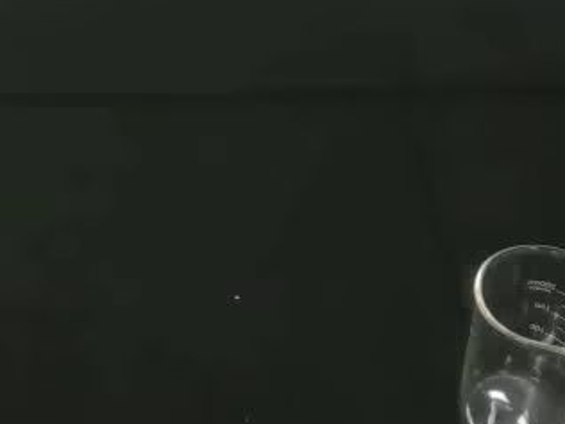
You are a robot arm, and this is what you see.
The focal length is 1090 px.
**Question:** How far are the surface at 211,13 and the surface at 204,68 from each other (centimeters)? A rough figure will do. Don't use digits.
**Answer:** Eight centimetres

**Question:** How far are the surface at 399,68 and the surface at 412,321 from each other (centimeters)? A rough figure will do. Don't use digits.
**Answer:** Twenty-five centimetres

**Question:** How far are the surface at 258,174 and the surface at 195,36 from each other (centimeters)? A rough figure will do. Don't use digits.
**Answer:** Seventeen centimetres

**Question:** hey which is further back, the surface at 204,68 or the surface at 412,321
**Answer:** The surface at 204,68

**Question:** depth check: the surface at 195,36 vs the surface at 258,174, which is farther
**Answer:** The surface at 195,36

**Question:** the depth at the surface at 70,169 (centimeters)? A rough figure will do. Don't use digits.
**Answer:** Seventy-four centimetres

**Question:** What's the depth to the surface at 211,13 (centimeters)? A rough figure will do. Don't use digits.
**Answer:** Eighty-seven centimetres

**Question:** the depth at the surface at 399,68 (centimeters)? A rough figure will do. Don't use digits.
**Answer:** Eighty-three centimetres

